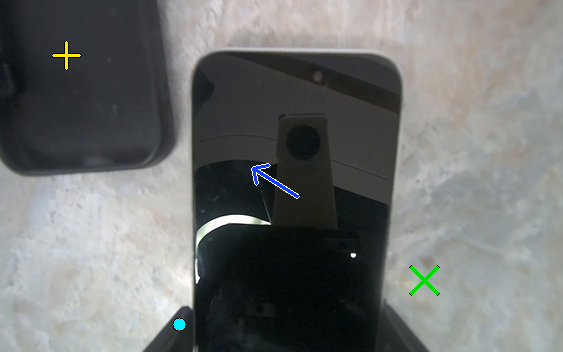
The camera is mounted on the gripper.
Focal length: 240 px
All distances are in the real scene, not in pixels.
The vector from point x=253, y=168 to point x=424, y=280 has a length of 77 millimeters.
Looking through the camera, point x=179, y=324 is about 80 millimeters away.
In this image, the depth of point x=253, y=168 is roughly 85 millimeters.
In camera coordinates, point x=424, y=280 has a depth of 92 millimeters.
